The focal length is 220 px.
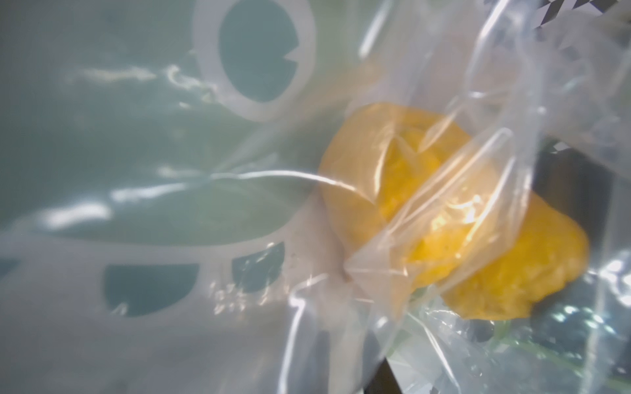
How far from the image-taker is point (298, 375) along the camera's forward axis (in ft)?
0.303

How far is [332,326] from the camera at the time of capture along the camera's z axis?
0.099 m
